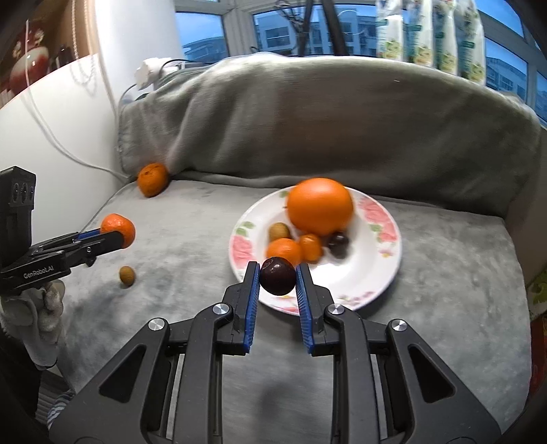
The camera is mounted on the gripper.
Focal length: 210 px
Operator: What's the depth of the plate at (383, 270) in this frame in centimetres? Reply in plain English.
Robot: The plate at (383, 270) sits about 17.3 cm away.
Operator: From where this photo was taken, how far away is the dark plum at (278, 276) in centimetres? Reply in plain English.
Robot: Roughly 11.2 cm from the viewpoint.
Operator: closest to cam between pixel (192, 132) and pixel (441, 141)? Reply in plain English.
Robot: Going with pixel (441, 141).
Operator: Checking: how far is pixel (259, 322) from my camera right now in centimetres? Reply in plain English.
Robot: Close to 17.9 cm.
Operator: Could you estimate how far pixel (345, 184) is from the camera in centimetres? Reply in plain English.
Robot: Estimated at 30.3 cm.
Operator: I'm wondering how far the dark plum at (278, 276) is from the plate at (383, 270). I need it in centimetres. Reply in plain English.
Robot: My estimate is 11.7 cm.
Operator: How far off is pixel (406, 344) from whoever took this picture in centimetres? Reply in plain English.
Robot: 5.3 cm, roughly.
